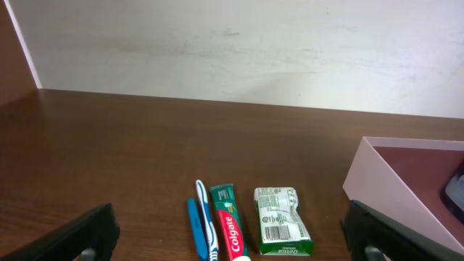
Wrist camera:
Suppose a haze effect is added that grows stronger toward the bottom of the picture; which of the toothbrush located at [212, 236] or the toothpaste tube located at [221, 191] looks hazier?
The toothbrush.
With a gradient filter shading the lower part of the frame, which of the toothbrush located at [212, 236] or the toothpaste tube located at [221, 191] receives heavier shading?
The toothbrush.
